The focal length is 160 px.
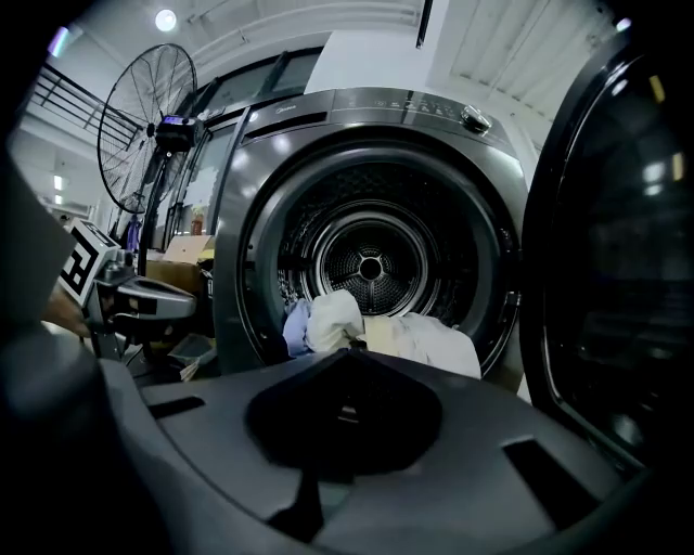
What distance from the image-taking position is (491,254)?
230 millimetres

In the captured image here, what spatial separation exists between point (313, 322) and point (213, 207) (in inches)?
77.53

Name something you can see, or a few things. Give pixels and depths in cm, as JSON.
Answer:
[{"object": "drum", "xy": [369, 266], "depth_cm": 71.6}]

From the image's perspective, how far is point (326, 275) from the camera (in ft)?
2.366

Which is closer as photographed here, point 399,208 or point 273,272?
point 273,272

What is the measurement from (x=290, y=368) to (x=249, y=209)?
0.843 feet

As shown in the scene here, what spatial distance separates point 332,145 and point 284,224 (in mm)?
156

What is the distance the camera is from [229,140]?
4.571 ft

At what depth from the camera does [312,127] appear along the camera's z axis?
0.228m

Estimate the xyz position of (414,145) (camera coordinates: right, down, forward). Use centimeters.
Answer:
(11.1, -21.9, 23.0)

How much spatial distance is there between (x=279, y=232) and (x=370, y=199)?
0.530 m

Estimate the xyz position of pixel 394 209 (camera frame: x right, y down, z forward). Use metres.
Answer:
(0.191, -0.275, 0.674)

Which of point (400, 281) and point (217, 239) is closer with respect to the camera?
point (217, 239)

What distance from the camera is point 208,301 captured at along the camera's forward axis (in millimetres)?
729

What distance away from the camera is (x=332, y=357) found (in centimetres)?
9.7

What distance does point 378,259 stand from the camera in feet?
2.340

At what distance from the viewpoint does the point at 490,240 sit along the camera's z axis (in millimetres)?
228
